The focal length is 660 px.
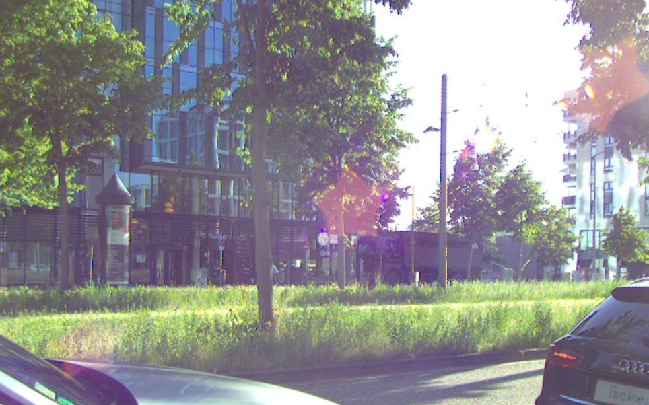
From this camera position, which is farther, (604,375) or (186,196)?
(186,196)

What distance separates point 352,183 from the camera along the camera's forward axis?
24.2 meters

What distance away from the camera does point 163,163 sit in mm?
45551

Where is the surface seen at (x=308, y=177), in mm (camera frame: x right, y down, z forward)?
(-626, -830, 23408)

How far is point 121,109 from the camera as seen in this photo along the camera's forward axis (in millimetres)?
18896

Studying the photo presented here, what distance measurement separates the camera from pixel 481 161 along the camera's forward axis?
1774 inches

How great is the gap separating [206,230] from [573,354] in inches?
1768

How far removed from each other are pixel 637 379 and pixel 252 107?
6.04 meters

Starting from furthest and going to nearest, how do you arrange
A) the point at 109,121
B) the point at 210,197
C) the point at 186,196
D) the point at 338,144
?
the point at 210,197, the point at 186,196, the point at 338,144, the point at 109,121

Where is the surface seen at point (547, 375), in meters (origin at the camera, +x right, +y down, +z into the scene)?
(1.62, 1.22, 4.97)

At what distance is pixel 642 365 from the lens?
4.32 m

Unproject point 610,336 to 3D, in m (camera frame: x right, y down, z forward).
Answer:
(1.87, 0.86, 4.55)

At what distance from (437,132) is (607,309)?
23.3m

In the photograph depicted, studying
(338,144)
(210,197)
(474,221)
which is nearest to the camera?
(338,144)

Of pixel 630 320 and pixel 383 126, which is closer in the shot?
pixel 630 320

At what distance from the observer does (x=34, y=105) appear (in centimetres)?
1750

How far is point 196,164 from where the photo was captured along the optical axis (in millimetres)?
46460

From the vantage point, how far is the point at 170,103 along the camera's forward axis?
903cm

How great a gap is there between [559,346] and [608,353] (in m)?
0.31

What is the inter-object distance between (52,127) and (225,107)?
452 inches

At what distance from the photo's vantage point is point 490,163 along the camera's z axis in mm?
45587

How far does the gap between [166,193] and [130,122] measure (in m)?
34.7

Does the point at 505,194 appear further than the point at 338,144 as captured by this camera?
Yes
